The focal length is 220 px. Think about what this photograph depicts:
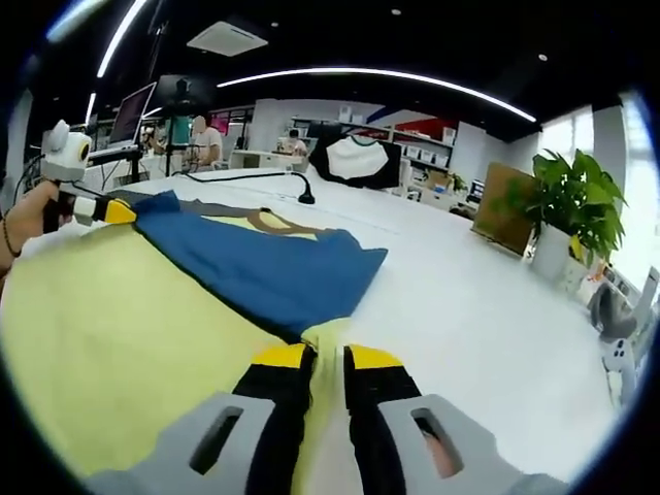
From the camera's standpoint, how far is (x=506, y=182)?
1.621 ft

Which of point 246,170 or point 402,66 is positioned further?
point 402,66

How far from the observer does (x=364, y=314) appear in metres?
0.166

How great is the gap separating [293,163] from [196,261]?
3835 millimetres

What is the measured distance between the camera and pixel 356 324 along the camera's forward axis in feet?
0.502

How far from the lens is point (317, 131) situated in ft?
11.706

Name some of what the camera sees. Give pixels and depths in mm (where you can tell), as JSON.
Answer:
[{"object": "white bench", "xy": [485, 330], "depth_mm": 158}, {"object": "yellow garment", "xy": [113, 340]}]

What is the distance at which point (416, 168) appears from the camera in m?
4.319

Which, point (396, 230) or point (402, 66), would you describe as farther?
point (402, 66)

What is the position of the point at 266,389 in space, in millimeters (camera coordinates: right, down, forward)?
(-23, 53, 66)

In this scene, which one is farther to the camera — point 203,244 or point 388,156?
point 388,156

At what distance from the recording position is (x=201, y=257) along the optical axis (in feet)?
0.606

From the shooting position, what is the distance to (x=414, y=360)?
12.5 cm

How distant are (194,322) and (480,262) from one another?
43.3cm

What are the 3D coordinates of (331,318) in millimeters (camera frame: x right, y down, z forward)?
(3, 48, 141)

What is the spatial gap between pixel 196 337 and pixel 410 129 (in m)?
5.446

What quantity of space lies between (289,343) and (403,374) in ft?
0.243

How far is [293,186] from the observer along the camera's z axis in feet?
2.138
